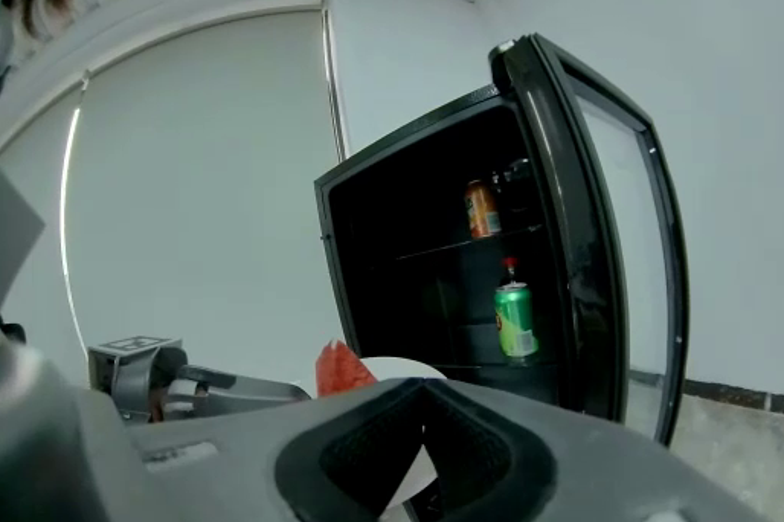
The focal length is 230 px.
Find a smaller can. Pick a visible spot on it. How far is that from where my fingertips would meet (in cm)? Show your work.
Where the fingertips would meet: pixel (410, 371), depth ≈ 10.7 cm
Smaller can: pixel (481, 208), depth ≈ 40.8 cm
Ahead = object depth − fingertip depth = 40.8 − 10.7 = 30.1 cm
Right of the fingertips ≈ 11.0 cm
Down from the fingertips ≈ -15.4 cm
Straight-line distance = √(ahead² + right² + down²) = √(30.1² + 11.0² + (-15.4)²) = 35.6 cm
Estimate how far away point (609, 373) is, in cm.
15.8
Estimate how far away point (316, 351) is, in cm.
83.4
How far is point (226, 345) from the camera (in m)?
0.719
